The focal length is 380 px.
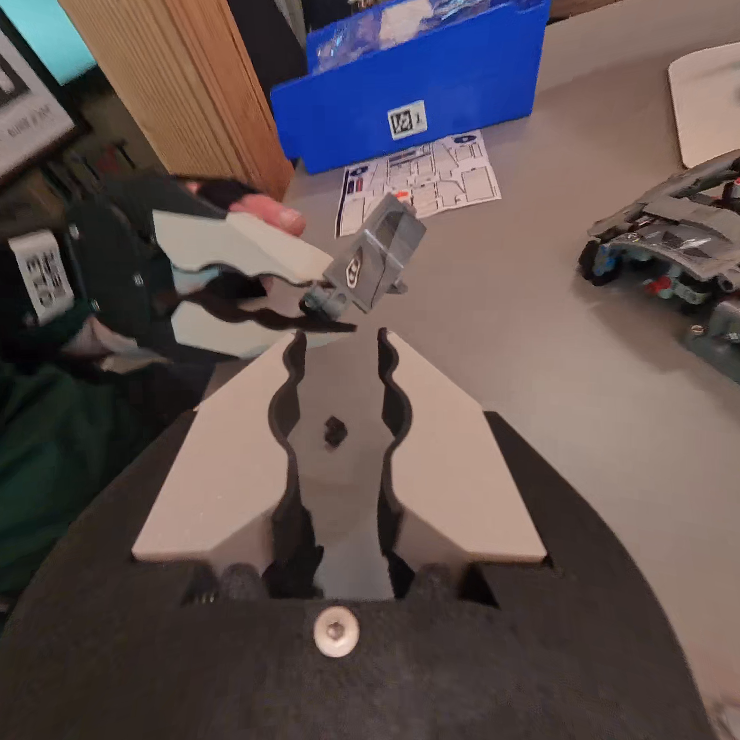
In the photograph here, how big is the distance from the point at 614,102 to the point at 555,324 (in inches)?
11.90

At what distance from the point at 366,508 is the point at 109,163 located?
124.50 inches

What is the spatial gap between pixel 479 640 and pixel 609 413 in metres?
0.196

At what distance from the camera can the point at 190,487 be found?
2.77 inches

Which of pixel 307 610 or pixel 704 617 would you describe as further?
pixel 704 617

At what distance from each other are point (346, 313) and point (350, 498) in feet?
0.503

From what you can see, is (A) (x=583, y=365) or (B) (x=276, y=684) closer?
(B) (x=276, y=684)

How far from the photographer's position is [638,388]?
216 millimetres

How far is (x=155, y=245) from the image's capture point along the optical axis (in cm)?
17.8

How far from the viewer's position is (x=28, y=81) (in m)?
0.643

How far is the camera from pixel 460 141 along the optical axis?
0.432m

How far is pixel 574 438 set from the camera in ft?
0.679

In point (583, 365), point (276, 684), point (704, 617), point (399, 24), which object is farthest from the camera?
point (399, 24)

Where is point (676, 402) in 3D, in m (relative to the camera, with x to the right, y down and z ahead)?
(0.154, 0.017, 0.206)

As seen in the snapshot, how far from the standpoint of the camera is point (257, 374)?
10.3 centimetres

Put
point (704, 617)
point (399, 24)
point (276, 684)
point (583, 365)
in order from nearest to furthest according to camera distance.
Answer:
point (276, 684) < point (704, 617) < point (583, 365) < point (399, 24)

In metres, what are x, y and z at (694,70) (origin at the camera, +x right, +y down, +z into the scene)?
(0.302, -0.282, 0.384)

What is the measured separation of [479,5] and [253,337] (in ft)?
1.377

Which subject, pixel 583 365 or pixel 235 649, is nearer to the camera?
pixel 235 649

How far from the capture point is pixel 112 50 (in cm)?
53.8

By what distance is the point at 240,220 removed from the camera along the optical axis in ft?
0.531

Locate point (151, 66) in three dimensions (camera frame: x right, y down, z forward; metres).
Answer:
(-0.339, -0.463, 0.551)

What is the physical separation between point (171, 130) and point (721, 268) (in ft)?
2.486
